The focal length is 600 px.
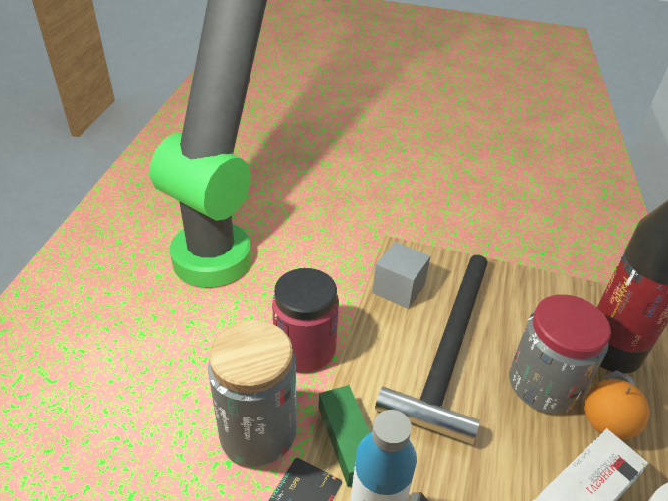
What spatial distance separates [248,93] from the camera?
3.851 feet

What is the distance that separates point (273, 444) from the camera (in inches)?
22.86

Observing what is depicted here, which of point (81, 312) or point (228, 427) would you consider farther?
point (81, 312)

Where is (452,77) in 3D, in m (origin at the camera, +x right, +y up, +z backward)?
(0.257, 0.375, -1.276)

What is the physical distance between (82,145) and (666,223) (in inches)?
94.70

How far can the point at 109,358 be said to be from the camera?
0.697 meters

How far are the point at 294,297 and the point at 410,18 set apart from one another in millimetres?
1113

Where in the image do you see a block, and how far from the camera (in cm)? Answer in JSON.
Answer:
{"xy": [343, 426], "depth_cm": 60.7}

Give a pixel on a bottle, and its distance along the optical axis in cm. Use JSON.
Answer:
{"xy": [664, 259], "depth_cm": 58.5}

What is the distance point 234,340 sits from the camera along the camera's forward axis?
0.545m

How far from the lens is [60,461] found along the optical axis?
1.981ft

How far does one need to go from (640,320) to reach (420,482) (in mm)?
300

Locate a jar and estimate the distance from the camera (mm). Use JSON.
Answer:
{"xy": [559, 353], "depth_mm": 594}

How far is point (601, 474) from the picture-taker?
56.6cm

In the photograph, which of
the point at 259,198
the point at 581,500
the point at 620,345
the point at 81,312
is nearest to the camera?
the point at 581,500

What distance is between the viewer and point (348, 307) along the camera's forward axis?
76.7cm

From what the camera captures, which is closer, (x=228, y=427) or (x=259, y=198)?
(x=228, y=427)

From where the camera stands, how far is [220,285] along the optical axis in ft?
2.564

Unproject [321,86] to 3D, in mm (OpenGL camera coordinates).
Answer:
(-24, 330, -1211)

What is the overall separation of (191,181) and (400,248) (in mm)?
273
